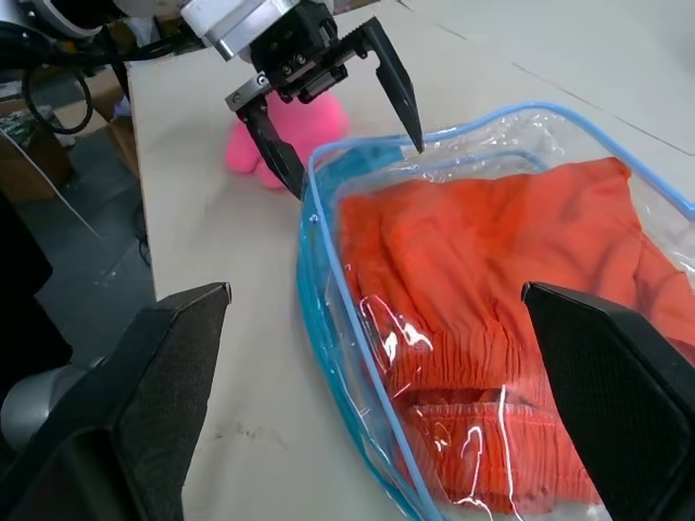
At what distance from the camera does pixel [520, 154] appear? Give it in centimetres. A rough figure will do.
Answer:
~32 cm
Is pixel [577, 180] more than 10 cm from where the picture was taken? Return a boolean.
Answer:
True
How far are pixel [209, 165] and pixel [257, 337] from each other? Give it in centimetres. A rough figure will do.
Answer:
~21 cm
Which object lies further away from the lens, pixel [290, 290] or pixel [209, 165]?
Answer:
Pixel [209, 165]
